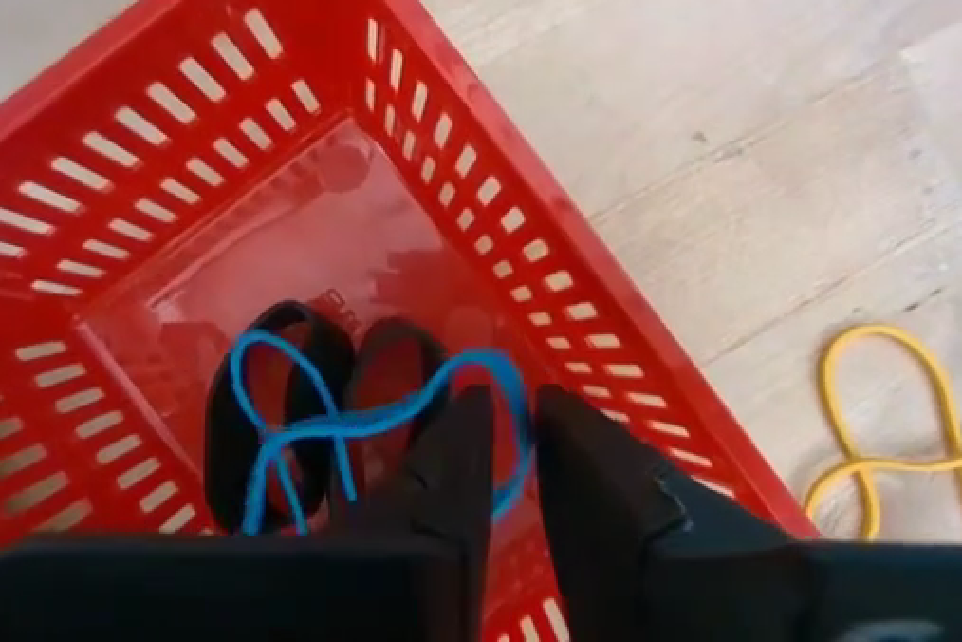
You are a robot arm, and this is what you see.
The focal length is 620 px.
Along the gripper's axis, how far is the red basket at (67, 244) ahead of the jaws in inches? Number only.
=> 1.0
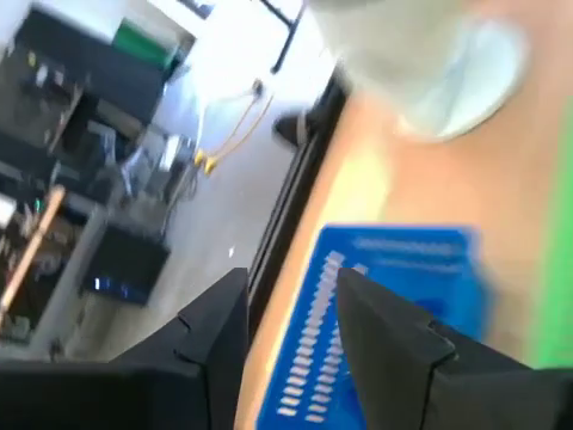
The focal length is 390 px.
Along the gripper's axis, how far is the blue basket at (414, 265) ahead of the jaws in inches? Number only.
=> 5.5
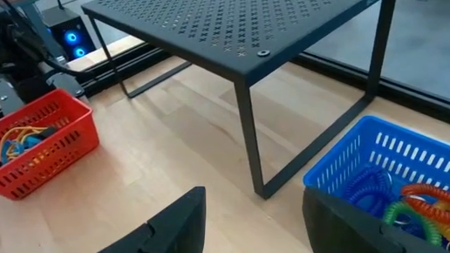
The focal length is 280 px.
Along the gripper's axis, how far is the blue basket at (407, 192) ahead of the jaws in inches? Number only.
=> 4.9
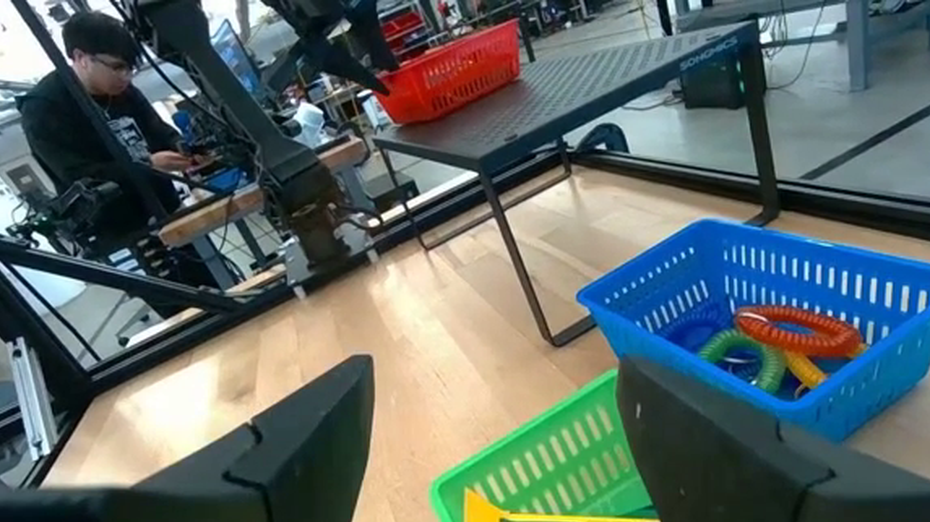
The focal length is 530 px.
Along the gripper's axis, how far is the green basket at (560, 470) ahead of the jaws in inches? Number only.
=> 4.4
